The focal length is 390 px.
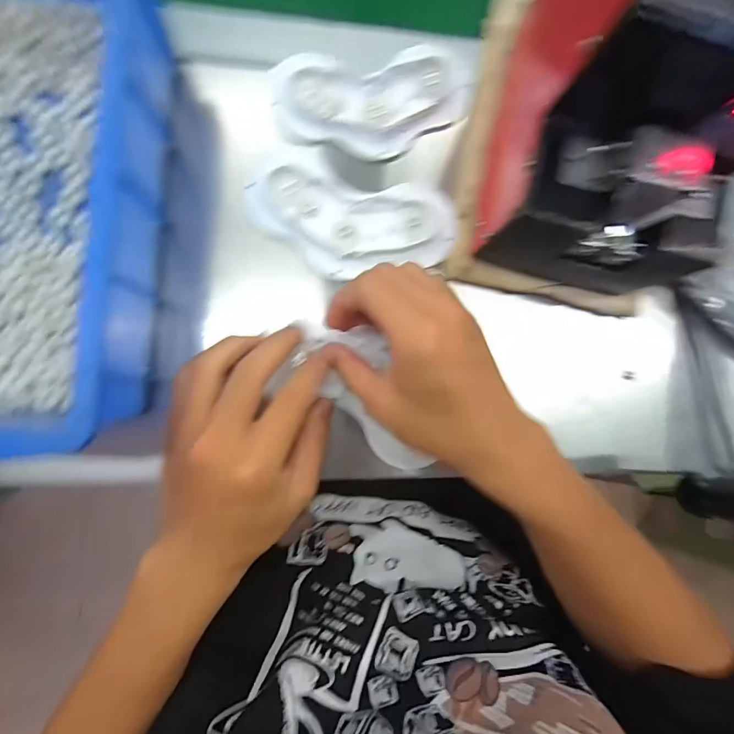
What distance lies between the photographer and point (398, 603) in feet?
0.864

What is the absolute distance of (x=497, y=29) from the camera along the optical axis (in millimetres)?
291

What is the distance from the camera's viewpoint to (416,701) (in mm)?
225

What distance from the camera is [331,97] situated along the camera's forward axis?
0.936 feet

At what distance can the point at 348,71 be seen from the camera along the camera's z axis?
0.957 ft

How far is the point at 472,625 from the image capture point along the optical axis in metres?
0.262

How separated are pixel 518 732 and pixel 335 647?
111mm

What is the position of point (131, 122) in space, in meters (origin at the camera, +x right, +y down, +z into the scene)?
(-0.135, -0.140, 0.222)

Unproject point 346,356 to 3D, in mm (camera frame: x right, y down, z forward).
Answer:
(-13, -7, 250)

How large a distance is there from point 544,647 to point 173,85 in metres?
0.463

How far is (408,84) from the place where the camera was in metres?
0.286

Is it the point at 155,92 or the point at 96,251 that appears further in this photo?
the point at 155,92

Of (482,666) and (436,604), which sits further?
(436,604)

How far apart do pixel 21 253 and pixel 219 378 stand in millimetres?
161

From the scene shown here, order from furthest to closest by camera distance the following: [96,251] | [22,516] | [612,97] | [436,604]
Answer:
1. [22,516]
2. [436,604]
3. [612,97]
4. [96,251]

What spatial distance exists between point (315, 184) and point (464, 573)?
31.4 centimetres

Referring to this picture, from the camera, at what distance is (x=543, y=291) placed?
0.950 feet

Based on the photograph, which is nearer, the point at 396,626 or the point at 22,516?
the point at 396,626

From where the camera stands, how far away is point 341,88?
11.32 inches

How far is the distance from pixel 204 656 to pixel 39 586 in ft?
5.004

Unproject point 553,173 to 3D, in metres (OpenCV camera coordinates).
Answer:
(0.104, -0.108, 0.216)

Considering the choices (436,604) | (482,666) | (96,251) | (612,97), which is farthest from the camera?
(436,604)

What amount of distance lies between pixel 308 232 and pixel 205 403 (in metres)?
0.137
